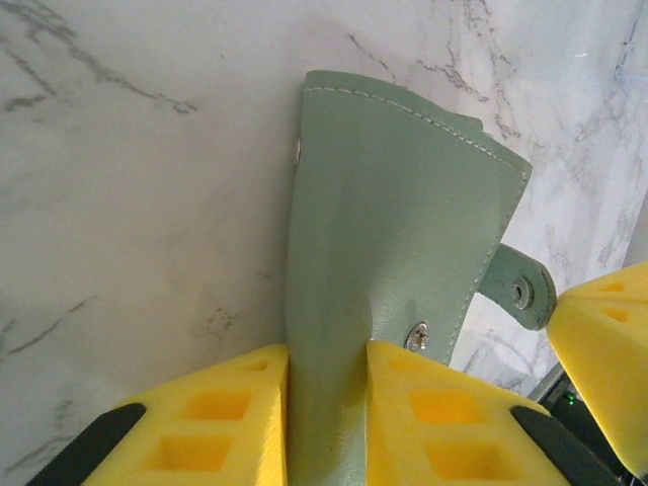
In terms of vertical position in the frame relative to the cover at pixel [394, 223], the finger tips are further down.
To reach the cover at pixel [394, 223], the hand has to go right.
